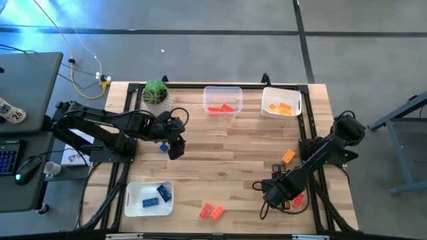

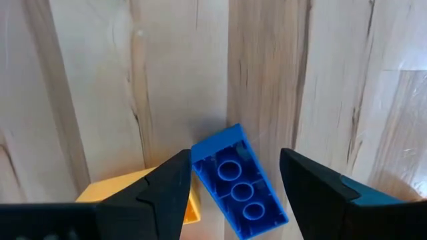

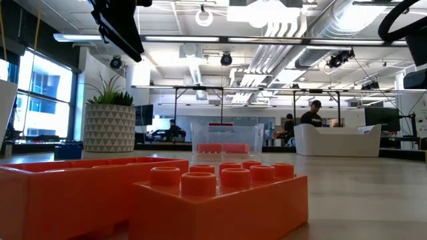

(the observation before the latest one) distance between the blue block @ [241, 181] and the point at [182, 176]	4.4 cm.
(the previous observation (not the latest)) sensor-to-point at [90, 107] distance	12.4 cm.
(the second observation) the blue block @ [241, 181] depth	12.0 cm.
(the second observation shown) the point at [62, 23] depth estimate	10.9 cm.
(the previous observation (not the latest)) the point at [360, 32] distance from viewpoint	11.6 cm.
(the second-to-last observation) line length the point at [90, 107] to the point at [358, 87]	15.7 cm.
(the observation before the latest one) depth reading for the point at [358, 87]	12.6 cm.
